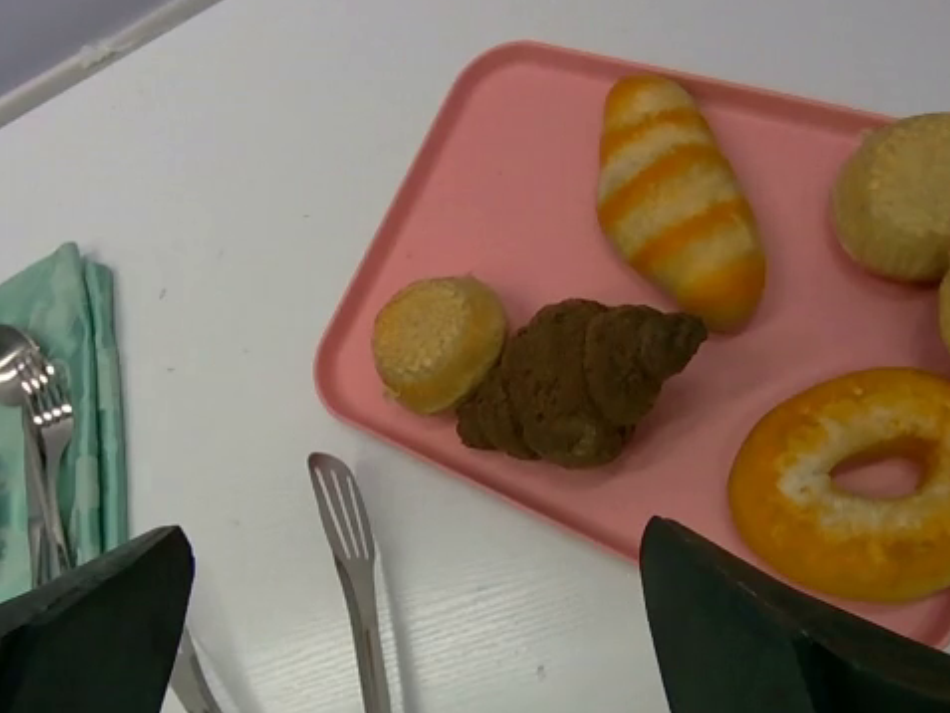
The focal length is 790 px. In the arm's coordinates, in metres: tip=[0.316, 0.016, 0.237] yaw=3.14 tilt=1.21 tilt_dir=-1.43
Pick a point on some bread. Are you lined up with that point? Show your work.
Bread: at (674, 212)
Going straight down, the gripper lands at: (615, 619)
Gap right in the picture ≈ 0.046 m
Gap up in the picture ≈ 0.154 m
Picture right, in the arm's axes = (cos(yaw), sin(yaw)) = (cos(3.14), sin(3.14)) = (-1.000, 0.002)
Picture up, in the arm's axes = (-sin(yaw), cos(yaw)) = (-0.002, -1.000)
Move = gap right · picture right + gap up · picture up = 0.046 · (-1.000, 0.002) + 0.154 · (-0.002, -1.000) = (-0.046, -0.154) m
Target = tip + move = (0.316, 0.016) + (-0.046, -0.154) = (0.270, -0.138) m
Distance to move = √((-0.046)² + (-0.154)²) = 0.161 m
Lined up (within 0.02 m)? 0.161 ≥ 0.02, so no
